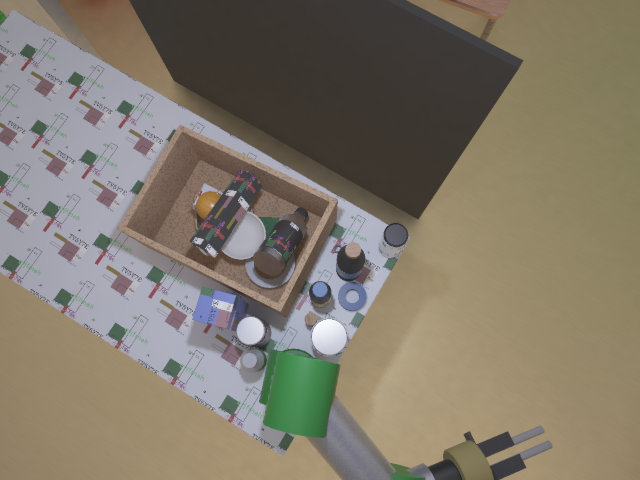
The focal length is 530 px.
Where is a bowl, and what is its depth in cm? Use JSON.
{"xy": [245, 237], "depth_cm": 120.3}
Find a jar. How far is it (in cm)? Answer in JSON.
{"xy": [329, 337], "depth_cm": 112.7}
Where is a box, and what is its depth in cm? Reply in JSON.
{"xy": [226, 213], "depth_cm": 109.1}
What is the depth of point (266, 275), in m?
1.250
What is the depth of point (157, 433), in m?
2.032
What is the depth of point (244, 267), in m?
1.254
